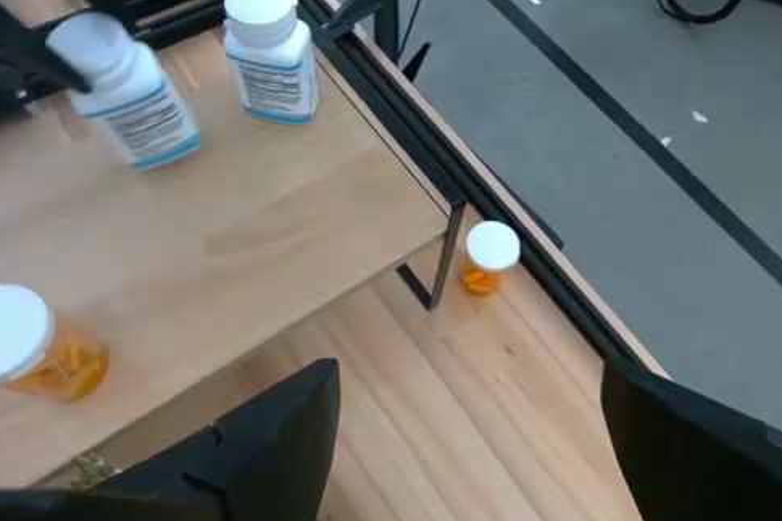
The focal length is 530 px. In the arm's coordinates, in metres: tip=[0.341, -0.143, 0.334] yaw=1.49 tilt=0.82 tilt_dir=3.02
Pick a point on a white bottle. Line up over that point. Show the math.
White bottle: at (133, 105)
Spot straight below the gripper: (420, 502)
Offset right in the picture ≈ -0.172 m
Offset up in the picture ≈ 0.192 m
Picture right, in the arm's axes = (cos(yaw), sin(yaw)) = (cos(1.49), sin(1.49)) = (0.081, 0.997)
Picture up, in the arm's axes = (-sin(yaw), cos(yaw)) = (-0.997, 0.081)
Move = offset right × picture right + offset up × picture up = -0.172 × (0.081, 0.997) + 0.192 × (-0.997, 0.081) = (-0.205, -0.156) m
New position = tip + move = (0.341, -0.143) + (-0.205, -0.156) = (0.136, -0.299) m
Length of the move = √((-0.205)² + (-0.156)²) = 0.258 m
Lined up already (within 0.02 m)? 0.258 ≥ 0.02, so no
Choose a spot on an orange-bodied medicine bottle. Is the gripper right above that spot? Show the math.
Orange-bodied medicine bottle: at (490, 244)
Spot straight below the gripper: (420, 502)
Offset right in the picture ≈ 0.055 m
Offset up in the picture ≈ 0.195 m
Picture right, in the arm's axes = (cos(yaw), sin(yaw)) = (cos(1.49), sin(1.49)) = (0.081, 0.997)
Picture up, in the arm's axes = (-sin(yaw), cos(yaw)) = (-0.997, 0.081)
Move = offset right × picture right + offset up × picture up = 0.055 × (0.081, 0.997) + 0.195 × (-0.997, 0.081) = (-0.190, 0.071) m
New position = tip + move = (0.341, -0.143) + (-0.190, 0.071) = (0.151, -0.072) m
Length of the move = √((-0.190)² + 0.071²) = 0.203 m
Lined up (within 0.02 m)? 0.203 ≥ 0.02, so no
